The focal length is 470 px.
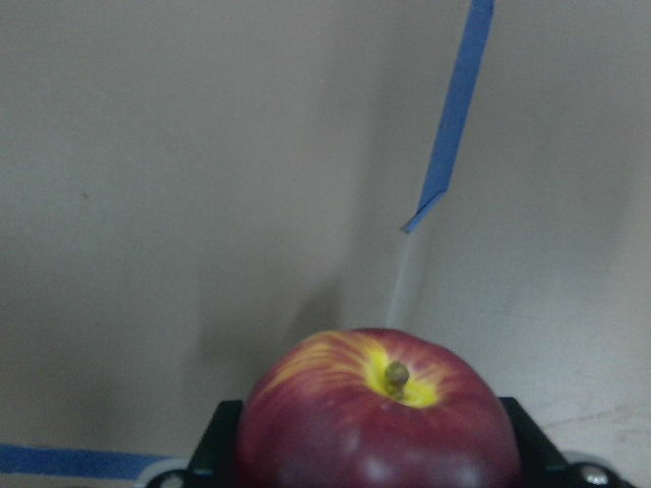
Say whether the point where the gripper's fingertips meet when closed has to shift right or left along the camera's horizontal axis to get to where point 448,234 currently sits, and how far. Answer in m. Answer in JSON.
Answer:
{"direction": "right", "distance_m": 0.033}

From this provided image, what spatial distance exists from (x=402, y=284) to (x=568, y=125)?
0.091 m

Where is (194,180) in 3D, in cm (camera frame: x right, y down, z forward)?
(-4.4, -2.1, 15.5)

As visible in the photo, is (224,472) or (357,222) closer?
(224,472)

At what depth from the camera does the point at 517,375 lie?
0.197m

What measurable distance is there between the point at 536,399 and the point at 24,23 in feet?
0.753

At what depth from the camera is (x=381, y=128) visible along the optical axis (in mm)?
167

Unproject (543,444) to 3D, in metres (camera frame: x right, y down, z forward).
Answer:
(0.054, 0.050, 0.118)

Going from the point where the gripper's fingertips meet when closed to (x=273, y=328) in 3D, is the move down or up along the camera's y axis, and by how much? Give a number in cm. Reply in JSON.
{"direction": "up", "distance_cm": 2.8}

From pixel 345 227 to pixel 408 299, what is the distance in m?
0.038

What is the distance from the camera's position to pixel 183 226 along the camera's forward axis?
15.6 cm

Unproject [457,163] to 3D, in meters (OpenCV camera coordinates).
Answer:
(0.048, -0.031, 0.176)

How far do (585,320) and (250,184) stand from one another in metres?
0.152

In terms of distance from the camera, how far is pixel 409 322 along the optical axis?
181 millimetres

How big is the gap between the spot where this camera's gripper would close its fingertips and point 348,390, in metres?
0.044

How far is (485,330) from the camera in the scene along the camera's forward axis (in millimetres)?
190

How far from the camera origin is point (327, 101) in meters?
0.161

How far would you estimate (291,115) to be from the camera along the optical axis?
15.9cm

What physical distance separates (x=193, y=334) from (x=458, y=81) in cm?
13.0

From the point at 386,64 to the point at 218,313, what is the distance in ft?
0.342

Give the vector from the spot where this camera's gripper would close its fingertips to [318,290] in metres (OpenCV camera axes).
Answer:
(-0.016, -0.041, 0.010)

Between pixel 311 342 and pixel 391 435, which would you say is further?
pixel 311 342

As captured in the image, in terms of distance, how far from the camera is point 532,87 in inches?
7.06

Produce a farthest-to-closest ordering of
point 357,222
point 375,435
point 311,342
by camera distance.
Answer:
point 357,222 > point 311,342 > point 375,435

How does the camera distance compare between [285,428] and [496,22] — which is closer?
[285,428]

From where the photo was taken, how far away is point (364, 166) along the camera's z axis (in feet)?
0.551

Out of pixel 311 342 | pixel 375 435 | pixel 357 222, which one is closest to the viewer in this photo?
pixel 375 435
